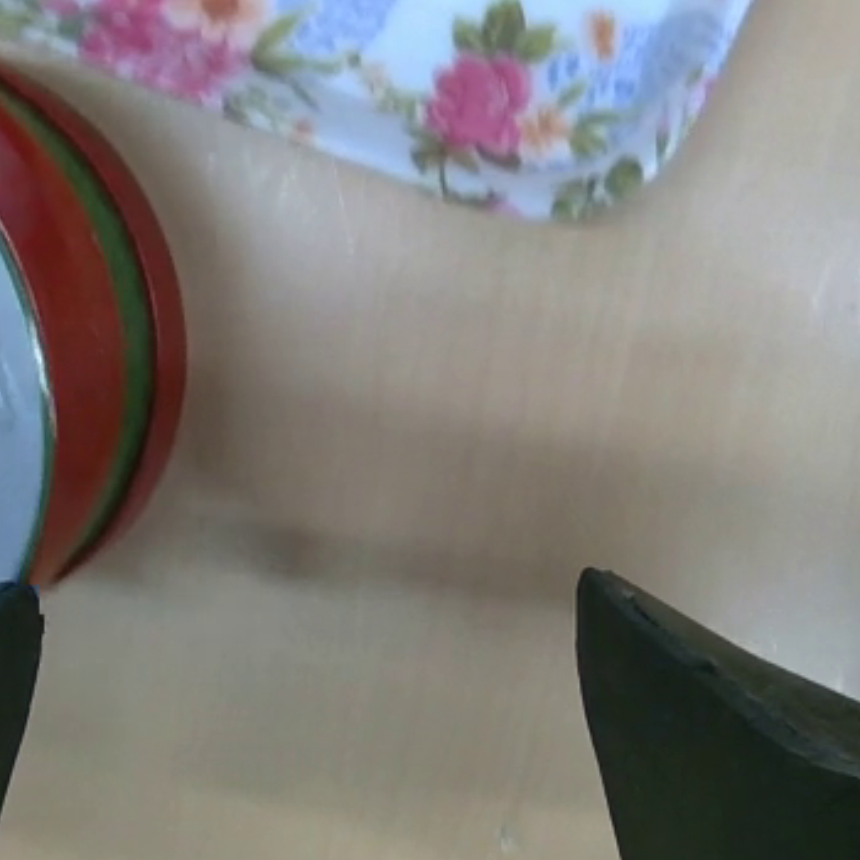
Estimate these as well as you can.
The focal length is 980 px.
Report the distance the flowered tray at 507,43 lies ahead of the fingertips along the gripper's heading. Tell me briefly. Looks like 7.3 cm.
Where does the flowered tray at 507,43 sit laterally compared with the fingertips? Tell me briefly. From here, 3.3 cm to the right.
